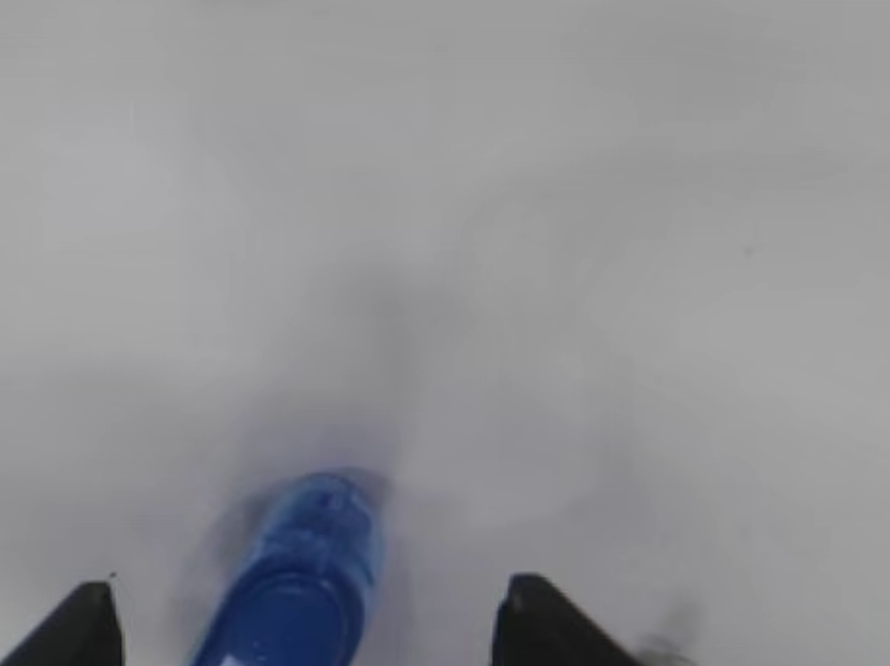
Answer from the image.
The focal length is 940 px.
Please report the distance between the lens and the blue pencil sharpener near (288, 610). Answer in a sentence. Answer: Measured from the camera, the blue pencil sharpener near (288, 610) is 125 mm away.
Tell me whether the blue pencil sharpener near (288, 610) is above or below the gripper axis in the wrist view, and how far. Answer in a sentence. Answer: In the gripper frame, the blue pencil sharpener near (288, 610)'s up/down displacement from the approach line is 3 mm down.
